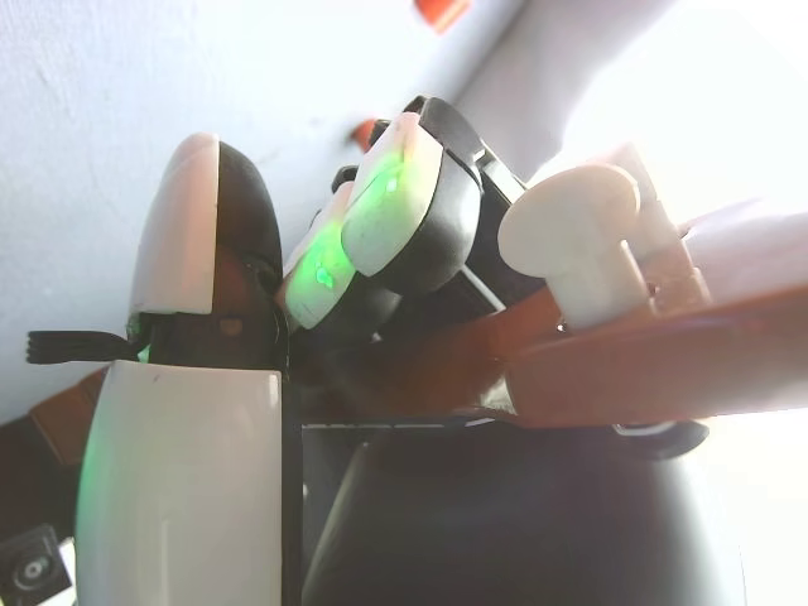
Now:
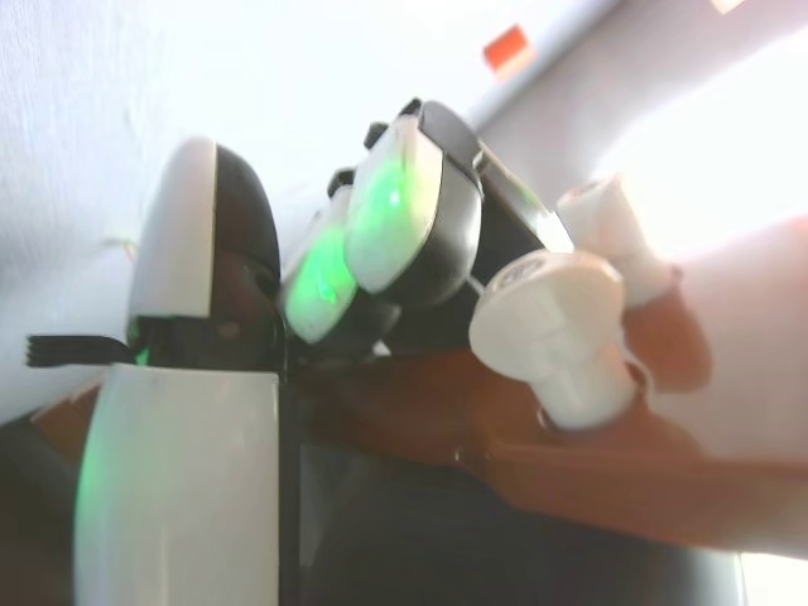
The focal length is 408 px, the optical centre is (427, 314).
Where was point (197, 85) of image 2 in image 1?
[101, 40]
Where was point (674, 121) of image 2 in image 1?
[642, 62]
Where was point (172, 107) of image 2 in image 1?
[83, 65]
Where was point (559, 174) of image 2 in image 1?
[534, 138]
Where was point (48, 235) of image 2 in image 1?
[7, 200]
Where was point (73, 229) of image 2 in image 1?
[30, 195]
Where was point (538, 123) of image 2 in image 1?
[507, 87]
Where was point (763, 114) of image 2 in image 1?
[736, 38]
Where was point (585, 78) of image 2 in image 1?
[546, 32]
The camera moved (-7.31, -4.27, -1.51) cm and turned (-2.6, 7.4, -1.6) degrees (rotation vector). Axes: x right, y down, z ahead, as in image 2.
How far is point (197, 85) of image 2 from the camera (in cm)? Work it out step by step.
Match in image 1: (101, 40)
Lens distortion: too large to triangulate
Estimated depth ≈ 17.5 cm
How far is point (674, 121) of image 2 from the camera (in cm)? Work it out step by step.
Match in image 1: (642, 62)
Lens distortion: small
Without the rotation = (642, 62) rotated by (2.6, -7.4, 1.6) degrees = (590, 57)
Parallax in x = 590 - 674 = -84 px
Pixels from centre = 590 - 427 = 163 px
Depth = (focal length × move right - pixels from centre × move ahead) / parallax = (408 × (-7.31) - 163 × (-1.51)) / (-84) = (-2982.48 - (-246.13)) / (-84) = -2736.35 / (-84) = 32.6 cm
